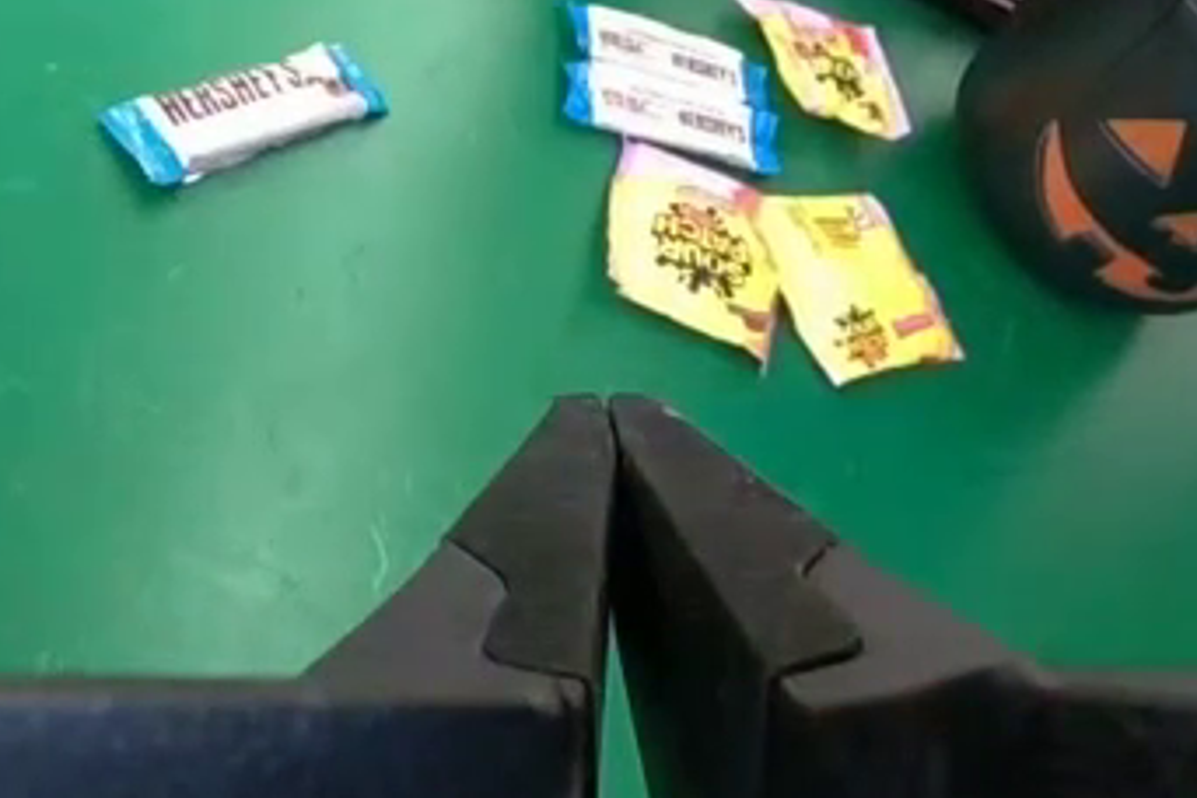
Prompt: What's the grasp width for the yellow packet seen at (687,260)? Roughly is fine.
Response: 7 centimeters

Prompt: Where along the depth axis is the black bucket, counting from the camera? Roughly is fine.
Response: 40 centimeters

